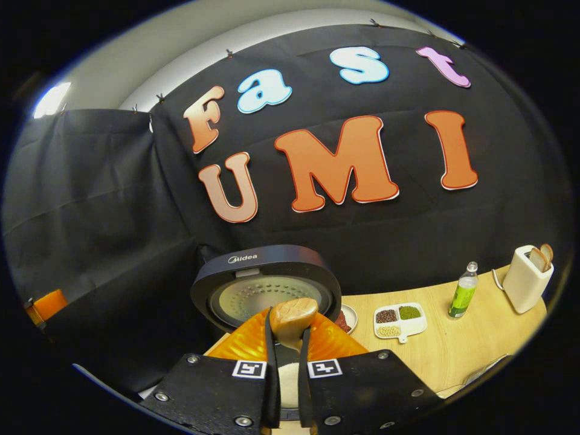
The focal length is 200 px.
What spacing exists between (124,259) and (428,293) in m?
1.211

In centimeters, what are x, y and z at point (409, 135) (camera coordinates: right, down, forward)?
(38.3, -30.0, 48.2)

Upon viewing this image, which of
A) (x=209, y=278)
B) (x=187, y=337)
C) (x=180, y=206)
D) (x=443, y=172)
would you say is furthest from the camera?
(x=180, y=206)

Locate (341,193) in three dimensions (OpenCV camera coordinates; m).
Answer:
(0.169, -0.090, 0.623)

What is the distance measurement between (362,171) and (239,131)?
0.511 meters

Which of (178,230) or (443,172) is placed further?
(178,230)

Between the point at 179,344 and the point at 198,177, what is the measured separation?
974mm

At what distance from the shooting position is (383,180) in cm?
55.7

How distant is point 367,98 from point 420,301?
789mm

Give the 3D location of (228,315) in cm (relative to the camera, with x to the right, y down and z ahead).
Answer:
(-10.9, 19.9, 29.4)

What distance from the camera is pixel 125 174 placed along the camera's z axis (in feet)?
2.255

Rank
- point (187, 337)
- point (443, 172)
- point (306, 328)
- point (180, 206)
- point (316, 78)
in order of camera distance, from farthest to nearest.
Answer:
point (180, 206) → point (187, 337) → point (316, 78) → point (443, 172) → point (306, 328)

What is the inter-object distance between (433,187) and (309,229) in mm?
476

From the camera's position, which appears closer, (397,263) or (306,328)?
(306,328)

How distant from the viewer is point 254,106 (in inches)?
25.51

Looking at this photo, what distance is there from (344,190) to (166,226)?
86.2 centimetres

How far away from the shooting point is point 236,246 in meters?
0.948

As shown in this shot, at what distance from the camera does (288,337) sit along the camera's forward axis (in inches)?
4.02

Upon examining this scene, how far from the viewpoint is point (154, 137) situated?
2.907 ft

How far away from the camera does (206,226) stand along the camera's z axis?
972 mm

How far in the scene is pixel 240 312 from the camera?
294 mm

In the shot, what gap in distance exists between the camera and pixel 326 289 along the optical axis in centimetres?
25.7
